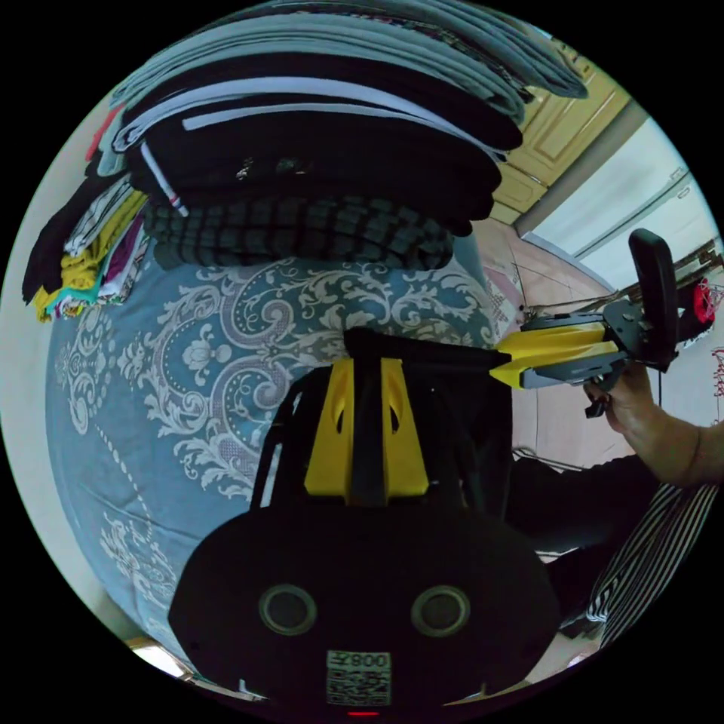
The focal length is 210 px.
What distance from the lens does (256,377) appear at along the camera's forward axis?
23.8 cm

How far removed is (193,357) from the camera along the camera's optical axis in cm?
22.9

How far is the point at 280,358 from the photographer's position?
24.5 cm

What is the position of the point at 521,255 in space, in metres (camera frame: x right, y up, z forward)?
(1.264, 0.923, 1.305)

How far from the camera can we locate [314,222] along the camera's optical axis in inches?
8.15

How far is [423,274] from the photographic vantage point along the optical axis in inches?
11.02

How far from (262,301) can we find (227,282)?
0.230 ft

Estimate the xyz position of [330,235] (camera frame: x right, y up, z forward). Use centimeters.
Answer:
(-4.3, 15.8, 22.1)

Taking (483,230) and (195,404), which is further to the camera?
(483,230)

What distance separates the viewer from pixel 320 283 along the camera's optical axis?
26.3 centimetres

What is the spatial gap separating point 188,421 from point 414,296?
349 millimetres

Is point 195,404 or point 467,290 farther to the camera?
point 467,290

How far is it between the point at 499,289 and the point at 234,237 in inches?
57.79

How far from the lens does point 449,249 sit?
9.68 inches

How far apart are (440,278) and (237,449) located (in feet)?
1.18

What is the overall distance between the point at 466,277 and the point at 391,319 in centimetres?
14.5

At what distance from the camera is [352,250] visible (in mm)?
241

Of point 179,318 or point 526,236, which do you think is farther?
point 526,236

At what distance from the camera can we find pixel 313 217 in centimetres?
20.3

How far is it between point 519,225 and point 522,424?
1.66m

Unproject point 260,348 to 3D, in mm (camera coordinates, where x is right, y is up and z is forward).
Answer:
(-131, 25, 243)
